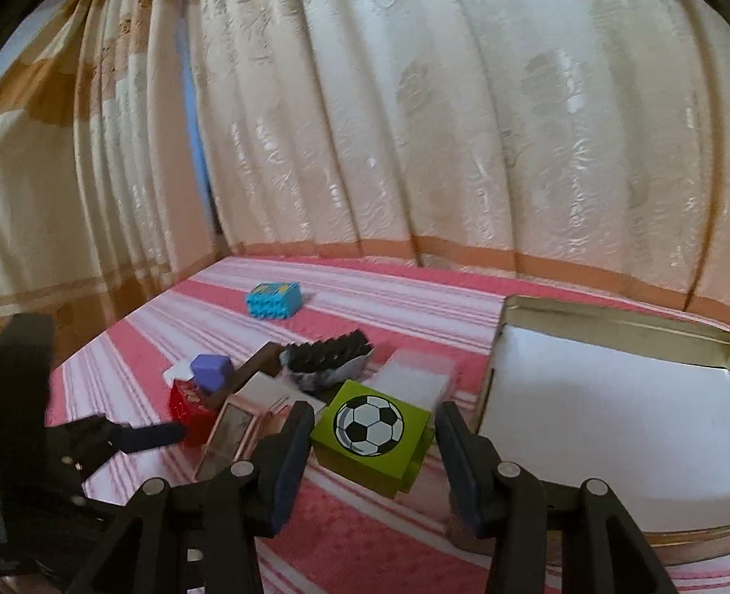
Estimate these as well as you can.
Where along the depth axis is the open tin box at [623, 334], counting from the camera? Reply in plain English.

The distance from the camera to the open tin box at [623, 334] is 21 cm.

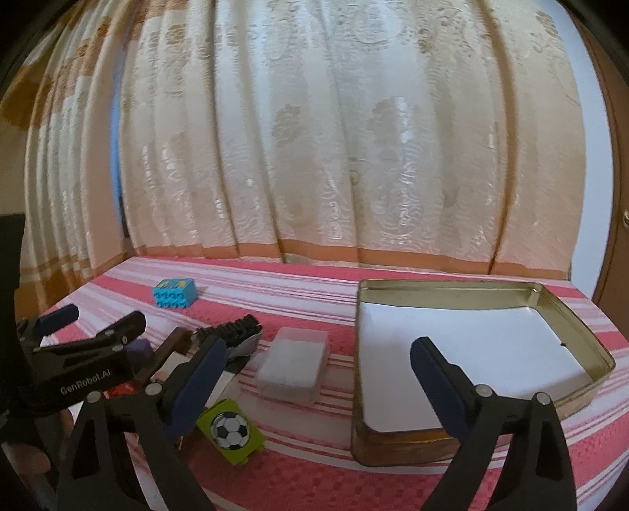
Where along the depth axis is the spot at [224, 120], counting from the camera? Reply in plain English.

The distance from the camera to the spot at [224, 120] is 35 cm.

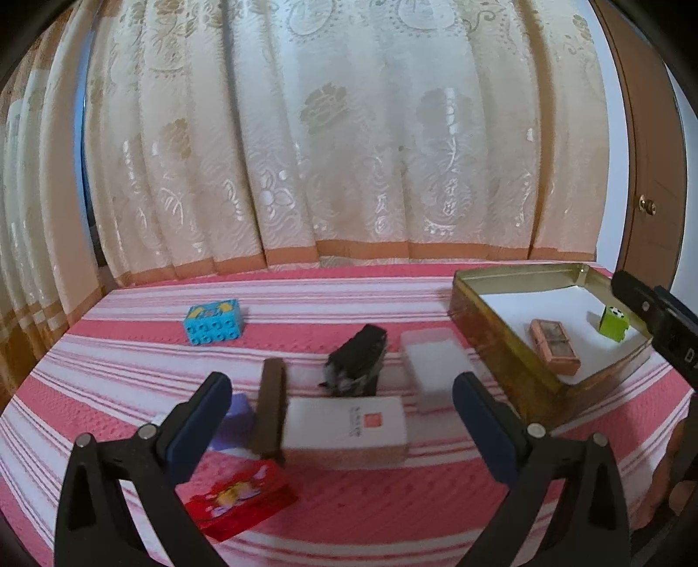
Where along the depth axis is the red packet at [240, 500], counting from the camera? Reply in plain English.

The distance from the camera to the red packet at [240, 500] is 10 cm.

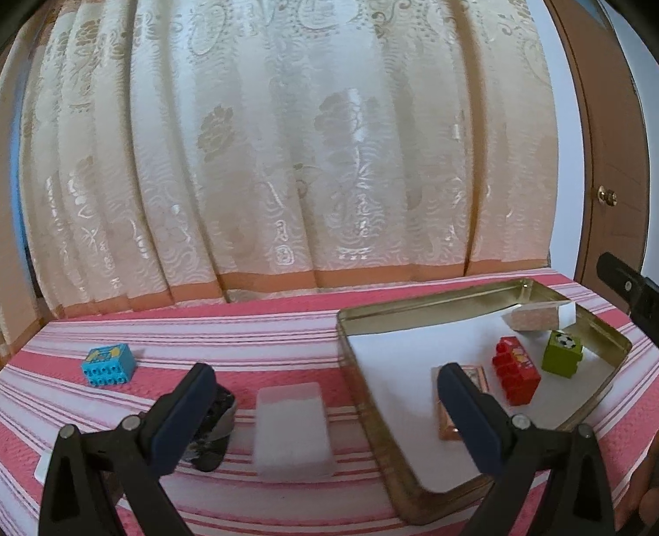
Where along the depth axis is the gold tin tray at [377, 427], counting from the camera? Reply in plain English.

The distance from the camera to the gold tin tray at [377, 427] is 14 cm.

